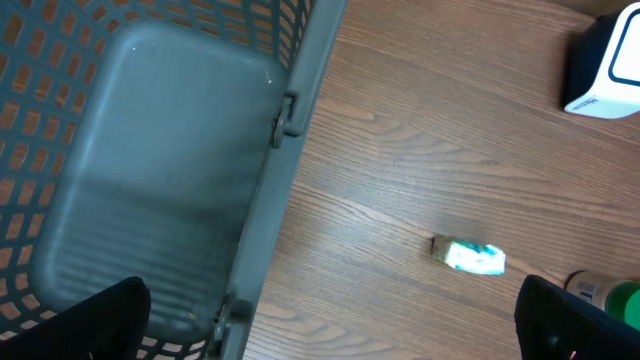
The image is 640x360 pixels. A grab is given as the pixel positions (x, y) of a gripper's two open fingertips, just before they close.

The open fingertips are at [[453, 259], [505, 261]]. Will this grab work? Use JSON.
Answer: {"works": false, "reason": "finger_hits_object"}

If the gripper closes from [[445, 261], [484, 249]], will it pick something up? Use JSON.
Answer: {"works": false, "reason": "too_narrow"}

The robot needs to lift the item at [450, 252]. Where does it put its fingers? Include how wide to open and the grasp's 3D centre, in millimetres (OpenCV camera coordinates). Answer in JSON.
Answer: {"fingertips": [[461, 276], [468, 233]], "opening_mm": 56, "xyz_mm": [186, 96, 421]}

